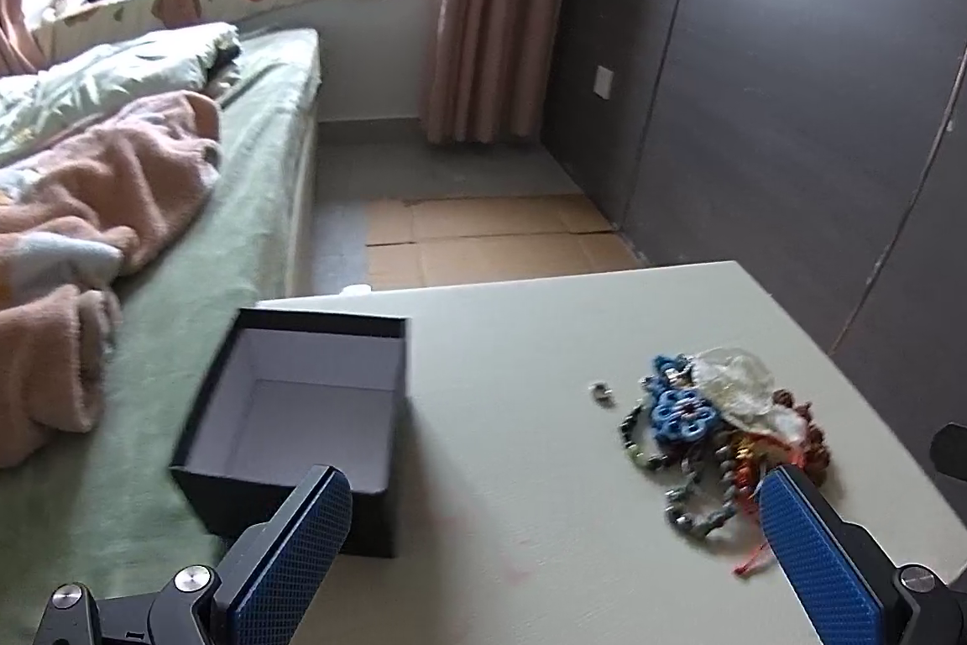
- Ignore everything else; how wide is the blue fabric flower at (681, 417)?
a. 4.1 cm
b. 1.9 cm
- a
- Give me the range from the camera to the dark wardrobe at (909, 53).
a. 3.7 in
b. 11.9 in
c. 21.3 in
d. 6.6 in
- c
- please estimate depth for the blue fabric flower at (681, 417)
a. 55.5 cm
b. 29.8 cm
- b
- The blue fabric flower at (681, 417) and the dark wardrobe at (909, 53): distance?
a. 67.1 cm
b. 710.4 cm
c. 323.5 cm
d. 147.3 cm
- a
